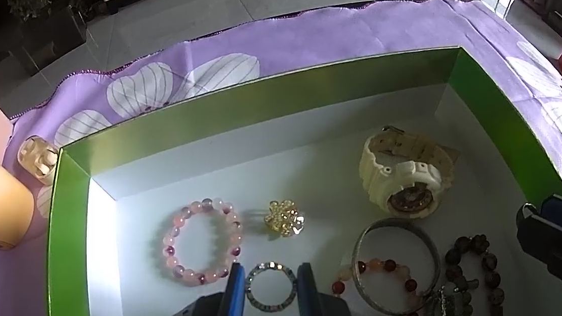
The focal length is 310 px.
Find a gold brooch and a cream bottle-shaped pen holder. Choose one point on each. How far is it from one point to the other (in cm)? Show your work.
Gold brooch: at (284, 217), depth ≈ 19.2 cm
Cream bottle-shaped pen holder: at (4, 217), depth ≈ 19.6 cm
Offset in the image plane ≈ 24.0 cm
Depth offset = 19.6 − 19.2 = 0.4 cm
Total distance = √(offset in the image plane² + depth offset²) = √(24.0² + 0.4²) = 24.0 cm
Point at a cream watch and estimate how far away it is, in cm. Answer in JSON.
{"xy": [404, 170], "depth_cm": 16.3}
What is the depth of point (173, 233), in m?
0.20
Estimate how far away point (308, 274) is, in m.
0.11
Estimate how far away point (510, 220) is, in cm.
16.5
